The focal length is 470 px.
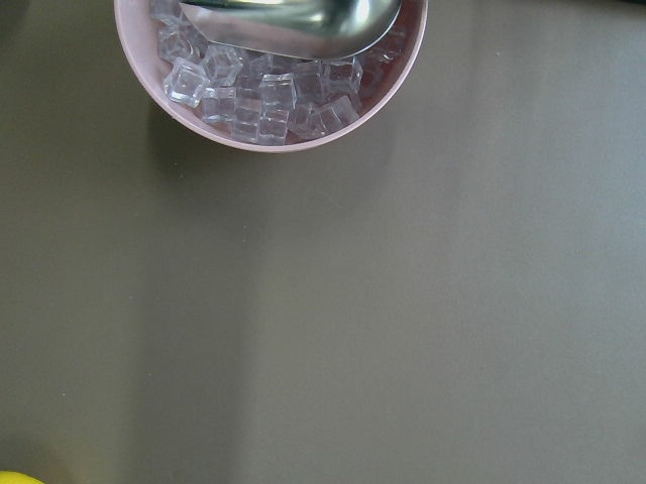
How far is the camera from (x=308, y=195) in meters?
0.388

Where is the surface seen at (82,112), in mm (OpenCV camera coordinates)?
(-200, -106, 386)

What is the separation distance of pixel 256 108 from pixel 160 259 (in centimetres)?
14.8

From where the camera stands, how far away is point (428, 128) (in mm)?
391

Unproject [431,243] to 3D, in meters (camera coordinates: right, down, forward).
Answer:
(0.089, 0.003, 0.389)

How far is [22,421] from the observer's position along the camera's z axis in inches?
14.84

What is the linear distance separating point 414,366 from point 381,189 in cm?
15.0

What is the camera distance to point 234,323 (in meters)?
0.383

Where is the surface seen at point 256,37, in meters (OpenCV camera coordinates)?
(-0.045, -0.135, 0.311)

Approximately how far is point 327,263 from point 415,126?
0.137m

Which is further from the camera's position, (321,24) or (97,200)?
(97,200)

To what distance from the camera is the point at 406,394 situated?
0.384 metres

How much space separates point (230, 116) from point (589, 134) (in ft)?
0.977

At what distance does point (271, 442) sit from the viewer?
15.00 inches

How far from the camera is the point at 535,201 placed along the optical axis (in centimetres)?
39.1

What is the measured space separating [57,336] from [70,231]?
0.086 metres

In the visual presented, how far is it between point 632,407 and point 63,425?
47.0 cm

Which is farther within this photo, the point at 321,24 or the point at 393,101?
the point at 393,101

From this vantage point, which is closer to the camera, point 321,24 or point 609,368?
point 321,24

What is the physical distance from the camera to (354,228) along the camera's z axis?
0.388 meters

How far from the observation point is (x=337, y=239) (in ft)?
1.270
